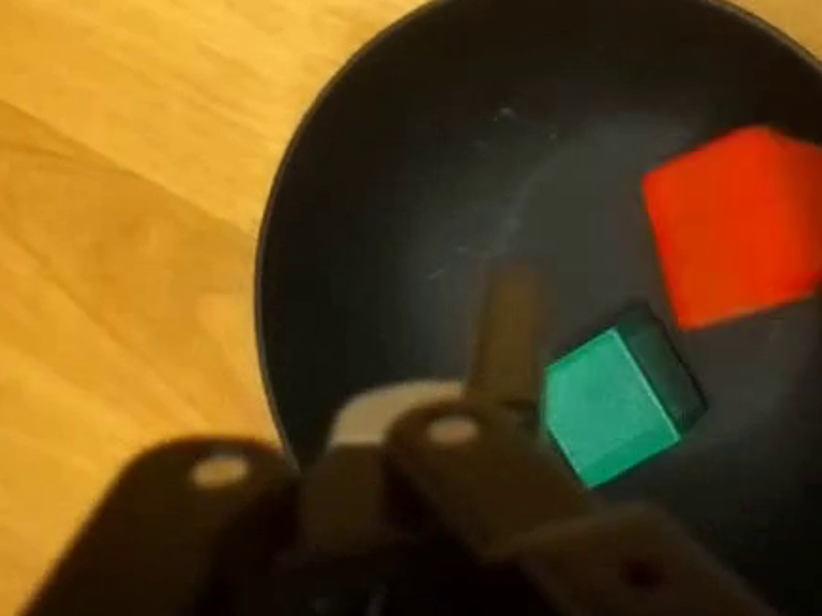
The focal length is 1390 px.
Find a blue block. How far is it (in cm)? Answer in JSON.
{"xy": [616, 405], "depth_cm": 35.9}
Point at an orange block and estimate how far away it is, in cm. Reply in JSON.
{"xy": [732, 227], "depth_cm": 33.7}
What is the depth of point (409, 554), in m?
0.113
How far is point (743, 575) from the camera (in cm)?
35.5
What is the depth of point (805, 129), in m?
0.327
